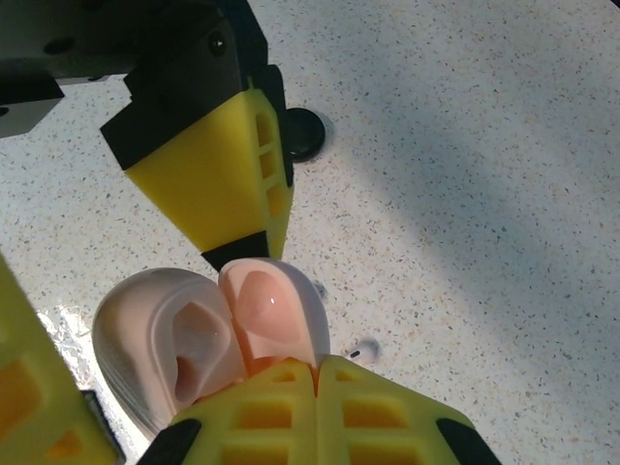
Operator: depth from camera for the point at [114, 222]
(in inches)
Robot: 12.4 inches
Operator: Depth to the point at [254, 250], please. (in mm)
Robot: 122 millimetres
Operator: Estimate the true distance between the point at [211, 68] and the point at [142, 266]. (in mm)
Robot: 242 millimetres
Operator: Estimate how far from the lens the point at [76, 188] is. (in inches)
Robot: 12.7 inches
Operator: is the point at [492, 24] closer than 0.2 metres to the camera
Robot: No
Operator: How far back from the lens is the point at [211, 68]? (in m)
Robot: 0.103 metres
